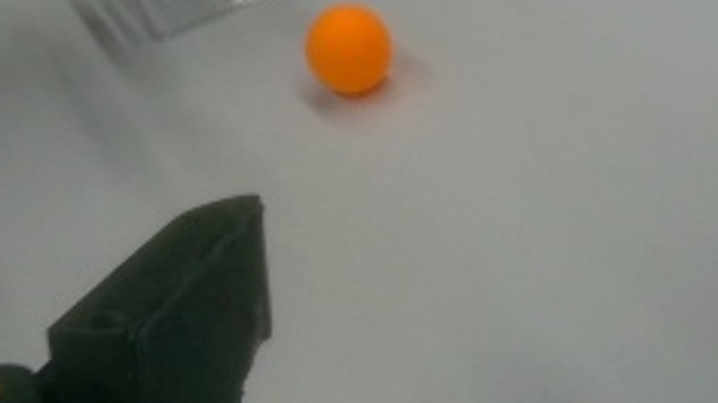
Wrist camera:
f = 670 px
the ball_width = 3.9 cm
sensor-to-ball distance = 29.7 cm
